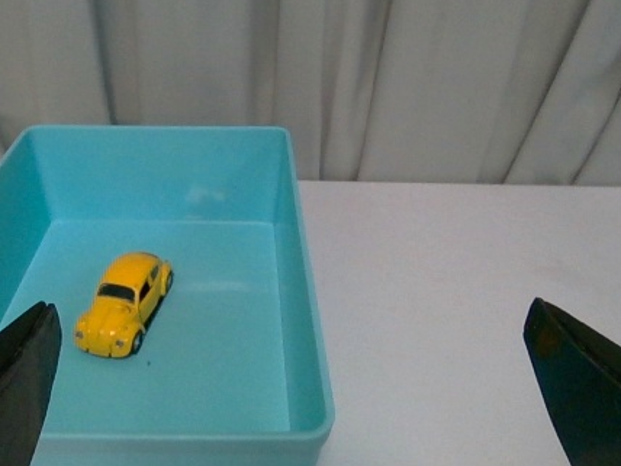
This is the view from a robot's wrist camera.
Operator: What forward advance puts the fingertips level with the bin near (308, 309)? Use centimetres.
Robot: The bin near (308, 309) is 16.5 cm ahead.
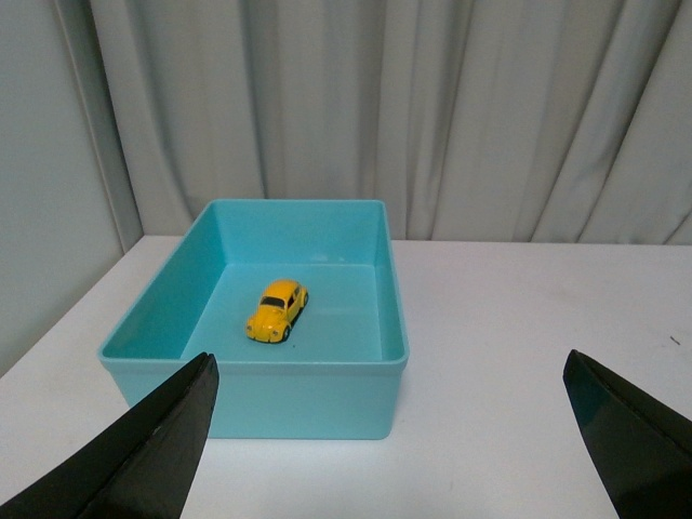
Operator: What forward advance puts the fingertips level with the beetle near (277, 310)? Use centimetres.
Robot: The beetle near (277, 310) is 30.3 cm ahead.
